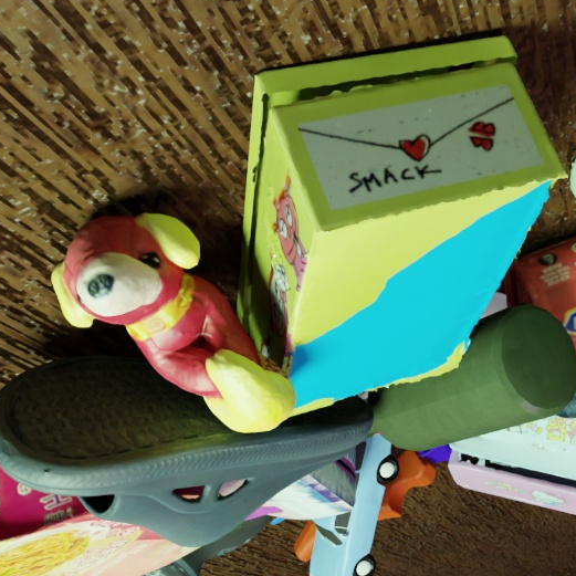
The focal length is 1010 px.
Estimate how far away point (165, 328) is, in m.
0.454
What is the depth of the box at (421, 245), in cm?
51.4
